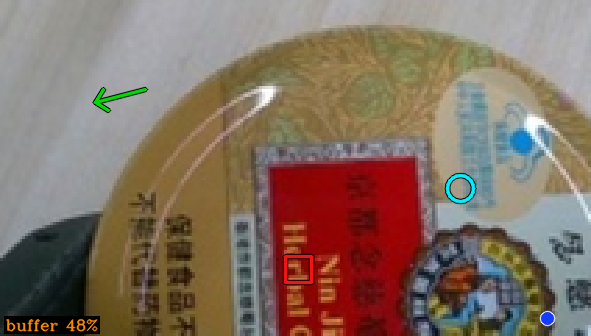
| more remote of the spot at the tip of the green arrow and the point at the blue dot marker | The spot at the tip of the green arrow |
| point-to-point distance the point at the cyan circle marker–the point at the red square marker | 1.9 cm |
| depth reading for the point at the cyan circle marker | 7.5 cm |
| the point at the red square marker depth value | 7.4 cm |
